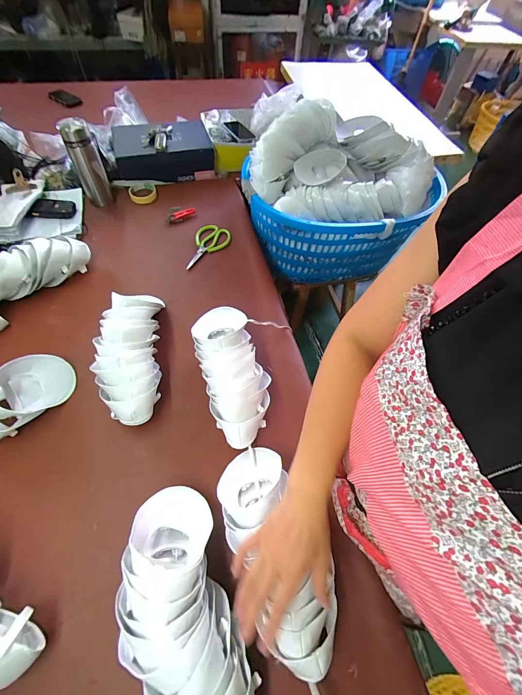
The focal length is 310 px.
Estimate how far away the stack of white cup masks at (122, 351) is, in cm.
67.6
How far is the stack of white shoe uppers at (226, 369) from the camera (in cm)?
65.0
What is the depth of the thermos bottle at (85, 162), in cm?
92.2
